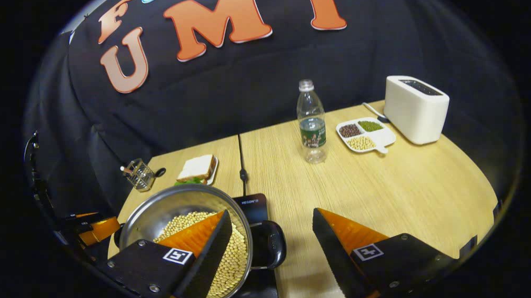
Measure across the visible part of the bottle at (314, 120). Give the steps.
Real size ≈ 6.0 cm
Opposite edges: (298, 122), (324, 119)
Size in the image = √((324 − 298)² + (122 − 119)²) = 26 px
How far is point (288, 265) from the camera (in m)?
0.21
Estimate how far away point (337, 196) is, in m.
0.31
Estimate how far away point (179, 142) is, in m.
0.72
